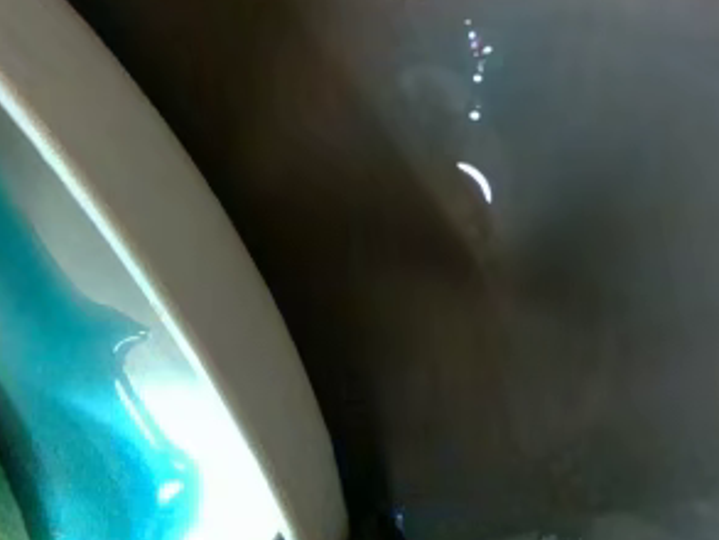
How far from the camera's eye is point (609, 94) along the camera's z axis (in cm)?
6.0

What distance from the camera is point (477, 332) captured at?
77mm

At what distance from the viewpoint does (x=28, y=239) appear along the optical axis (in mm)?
88

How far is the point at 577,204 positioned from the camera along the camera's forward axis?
0.07m

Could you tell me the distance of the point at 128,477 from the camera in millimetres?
107

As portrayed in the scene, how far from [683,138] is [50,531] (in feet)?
0.35

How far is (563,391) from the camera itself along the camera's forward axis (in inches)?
2.99

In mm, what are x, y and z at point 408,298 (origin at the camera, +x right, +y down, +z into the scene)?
(5, 3, 78)

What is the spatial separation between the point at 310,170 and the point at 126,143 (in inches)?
0.69

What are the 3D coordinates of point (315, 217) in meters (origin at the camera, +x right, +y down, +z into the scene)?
(-0.004, -0.005, 0.078)

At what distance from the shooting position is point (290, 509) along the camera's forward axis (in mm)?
73

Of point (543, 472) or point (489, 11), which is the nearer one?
point (489, 11)

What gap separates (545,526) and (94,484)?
0.202 feet

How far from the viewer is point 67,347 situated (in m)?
0.10

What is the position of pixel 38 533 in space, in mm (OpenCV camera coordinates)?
(-50, 41, 123)

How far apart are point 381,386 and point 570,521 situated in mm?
24

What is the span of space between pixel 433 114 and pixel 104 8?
0.04 m

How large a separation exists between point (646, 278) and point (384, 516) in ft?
0.13

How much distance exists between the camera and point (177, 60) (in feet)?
0.25
